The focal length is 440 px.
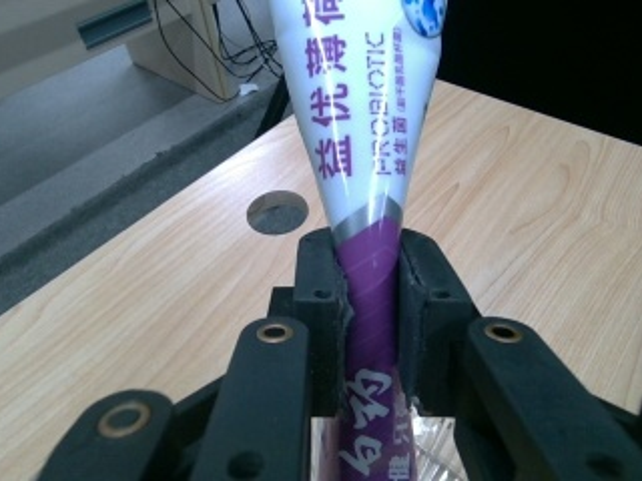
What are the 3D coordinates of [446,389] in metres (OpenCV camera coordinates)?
(0.023, 0.028, 0.081)

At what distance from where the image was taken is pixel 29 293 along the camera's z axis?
42.41 inches

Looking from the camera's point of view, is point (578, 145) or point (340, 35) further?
point (578, 145)

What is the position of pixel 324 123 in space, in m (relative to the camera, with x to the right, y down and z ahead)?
(0.001, -0.026, 0.095)

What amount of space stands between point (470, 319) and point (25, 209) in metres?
1.49

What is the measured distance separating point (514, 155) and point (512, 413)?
36.1cm

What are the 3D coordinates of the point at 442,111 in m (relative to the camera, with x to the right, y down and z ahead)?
(0.118, -0.126, 0.423)

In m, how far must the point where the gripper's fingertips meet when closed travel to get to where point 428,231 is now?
0.22

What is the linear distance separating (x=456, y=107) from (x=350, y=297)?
382mm

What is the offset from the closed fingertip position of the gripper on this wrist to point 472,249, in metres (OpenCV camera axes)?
(0.099, -0.001, 0.196)

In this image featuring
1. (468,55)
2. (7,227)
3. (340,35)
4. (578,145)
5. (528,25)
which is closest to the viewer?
(340,35)

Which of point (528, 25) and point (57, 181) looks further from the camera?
point (57, 181)

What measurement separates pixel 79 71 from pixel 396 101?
2.09 m

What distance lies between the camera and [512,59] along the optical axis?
0.86 meters

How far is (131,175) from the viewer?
4.373ft

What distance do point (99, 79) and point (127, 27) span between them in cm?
64.8

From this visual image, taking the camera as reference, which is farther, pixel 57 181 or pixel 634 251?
pixel 57 181

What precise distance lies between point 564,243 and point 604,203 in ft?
0.19

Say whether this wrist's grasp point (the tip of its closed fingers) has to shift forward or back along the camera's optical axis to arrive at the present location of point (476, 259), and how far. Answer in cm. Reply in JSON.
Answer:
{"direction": "forward", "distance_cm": 19.0}

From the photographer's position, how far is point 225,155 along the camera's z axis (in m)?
1.37

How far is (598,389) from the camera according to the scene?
240 mm

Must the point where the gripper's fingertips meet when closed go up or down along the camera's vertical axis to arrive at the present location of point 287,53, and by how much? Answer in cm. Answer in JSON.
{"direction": "up", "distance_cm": 4.9}

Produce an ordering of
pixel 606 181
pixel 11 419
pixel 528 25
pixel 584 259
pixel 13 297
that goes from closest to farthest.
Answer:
pixel 11 419 < pixel 584 259 < pixel 606 181 < pixel 528 25 < pixel 13 297

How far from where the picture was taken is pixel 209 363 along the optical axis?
265 mm

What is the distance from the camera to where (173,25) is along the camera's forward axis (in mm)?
1401

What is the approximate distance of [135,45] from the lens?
66.14 inches

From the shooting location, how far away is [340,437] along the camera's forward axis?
0.09m
